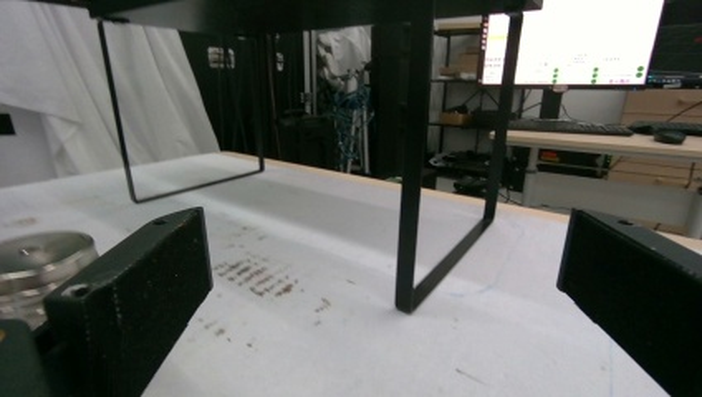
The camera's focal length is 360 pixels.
farther item, point (42, 25) vs point (134, 33) ... Point (134, 33)
depth order point (302, 124) vs point (600, 187) - farther ... Point (302, 124)
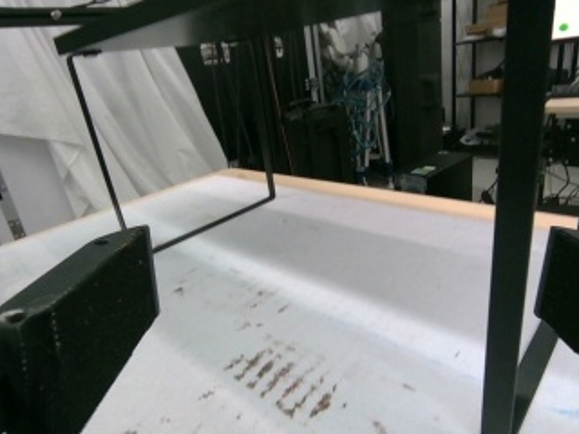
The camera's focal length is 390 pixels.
farther item, point (154, 234) vs point (400, 141) ... Point (400, 141)
depth order point (31, 188) vs point (342, 230) - farther ... Point (31, 188)
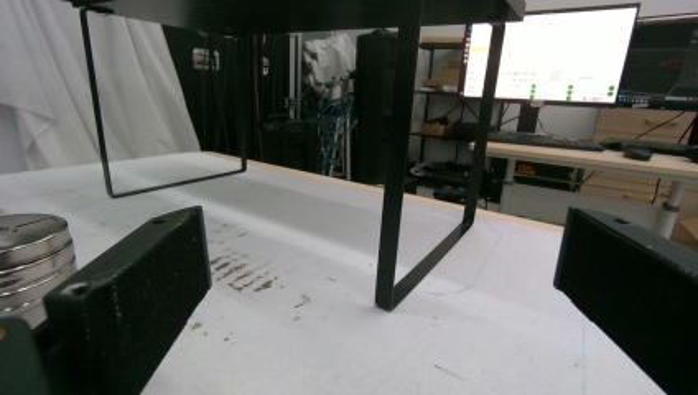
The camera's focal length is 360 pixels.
farther item, point (636, 76) vs point (405, 116) ... Point (636, 76)
depth order point (226, 181) vs point (181, 349) - farther ... Point (226, 181)
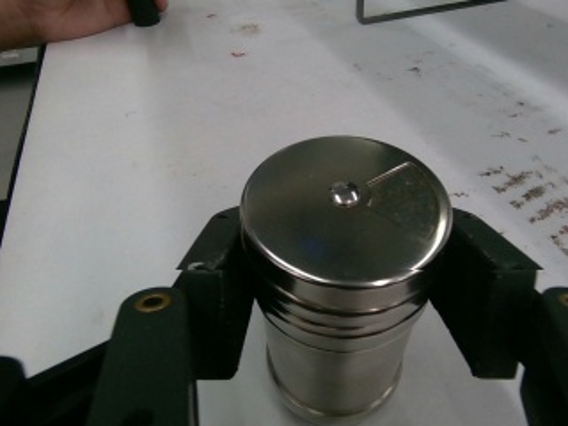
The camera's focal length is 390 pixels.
farther item, point (423, 322) vs point (391, 31) ... Point (391, 31)
depth order point (432, 27) vs point (478, 332) - farther ... Point (432, 27)
